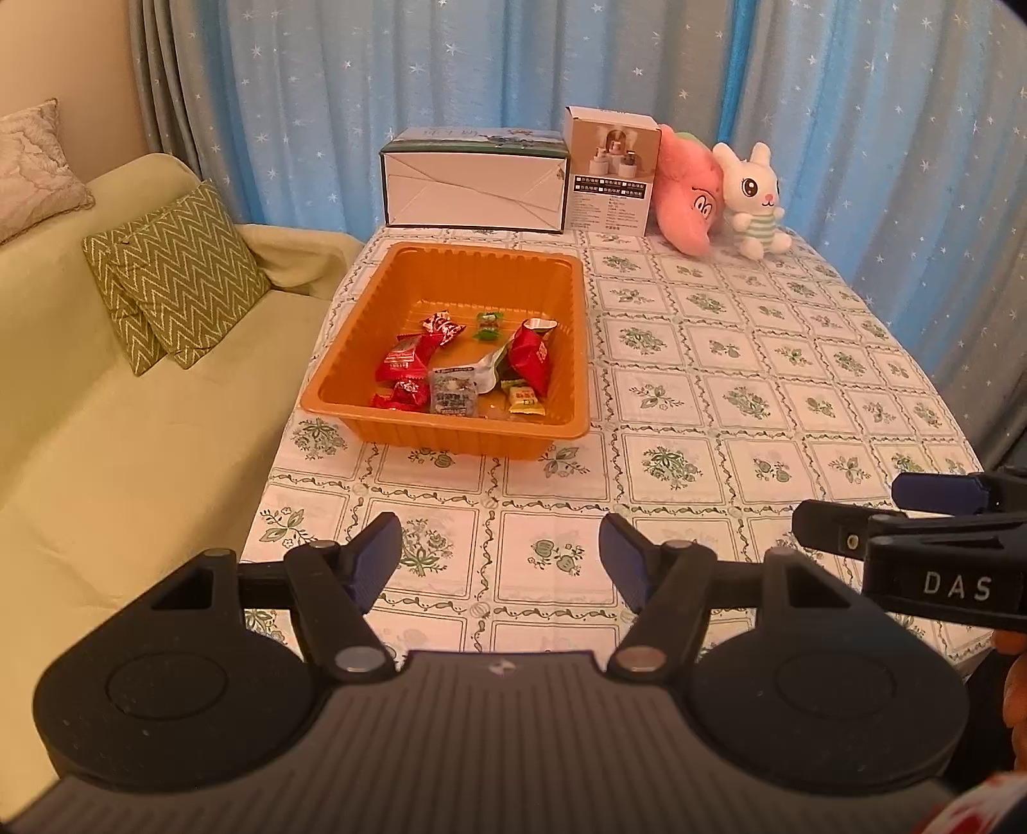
Is the claim 'the white rabbit toy is not on the left side of the photo' correct?
A) no B) yes
B
Should the camera pan left to bring the white rabbit toy to the centre of the shot?
A) no B) yes
A
